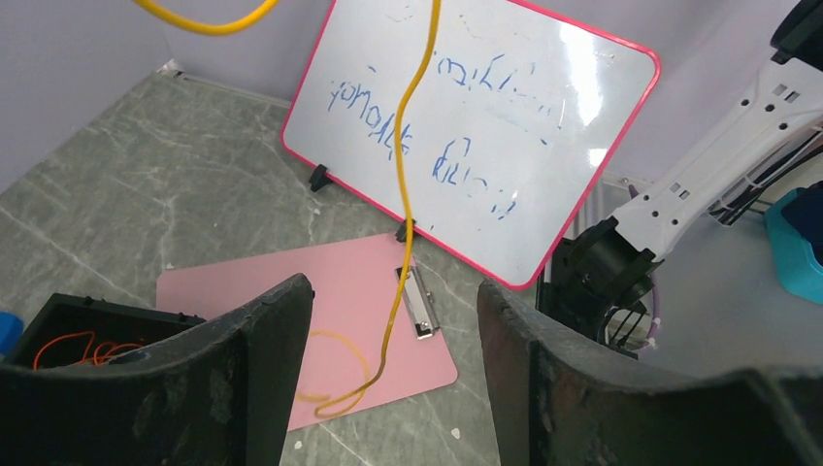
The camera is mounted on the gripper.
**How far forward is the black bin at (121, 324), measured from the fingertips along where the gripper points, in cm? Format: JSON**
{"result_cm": 10.2}

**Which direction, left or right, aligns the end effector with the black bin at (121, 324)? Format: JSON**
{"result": "left"}

